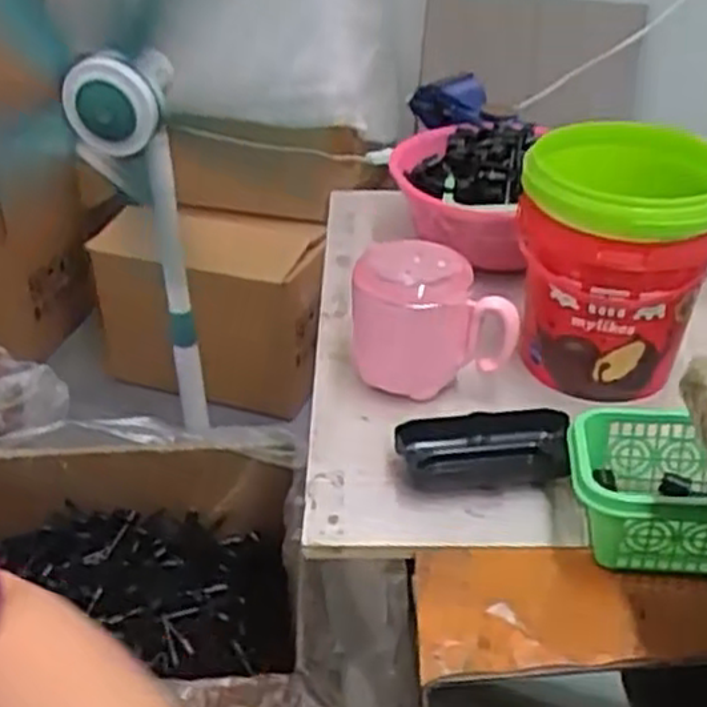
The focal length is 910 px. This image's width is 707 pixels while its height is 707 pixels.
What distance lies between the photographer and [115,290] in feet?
5.671

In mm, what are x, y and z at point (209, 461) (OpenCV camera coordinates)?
(-156, 118, 991)

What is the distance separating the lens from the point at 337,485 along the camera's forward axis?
1.809ft

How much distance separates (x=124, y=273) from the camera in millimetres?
1689

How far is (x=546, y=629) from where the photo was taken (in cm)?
46.0

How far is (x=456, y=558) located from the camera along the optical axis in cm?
49.9

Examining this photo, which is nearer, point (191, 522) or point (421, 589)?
point (421, 589)

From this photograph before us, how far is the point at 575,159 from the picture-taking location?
2.053ft

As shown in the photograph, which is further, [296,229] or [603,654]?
[296,229]

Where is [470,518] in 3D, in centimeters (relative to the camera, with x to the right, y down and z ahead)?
(6.9, 9.7, 52.8)

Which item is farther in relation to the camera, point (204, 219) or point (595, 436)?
point (204, 219)

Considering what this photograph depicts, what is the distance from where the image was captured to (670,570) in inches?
19.11

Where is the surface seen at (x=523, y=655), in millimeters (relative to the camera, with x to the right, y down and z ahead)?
(84, 149, 441)

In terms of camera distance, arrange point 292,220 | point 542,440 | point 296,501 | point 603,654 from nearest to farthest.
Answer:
1. point 603,654
2. point 542,440
3. point 296,501
4. point 292,220

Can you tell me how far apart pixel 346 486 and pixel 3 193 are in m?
1.350

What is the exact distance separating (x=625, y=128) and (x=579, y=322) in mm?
143

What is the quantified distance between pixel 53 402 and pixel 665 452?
0.882 metres

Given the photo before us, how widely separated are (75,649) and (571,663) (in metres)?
0.249

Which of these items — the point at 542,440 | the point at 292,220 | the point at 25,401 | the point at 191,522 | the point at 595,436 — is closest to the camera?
the point at 595,436

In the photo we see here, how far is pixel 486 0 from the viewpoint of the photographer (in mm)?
1631

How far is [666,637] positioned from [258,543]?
666 millimetres

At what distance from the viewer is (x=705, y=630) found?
0.444 metres

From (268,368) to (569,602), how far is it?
4.560ft
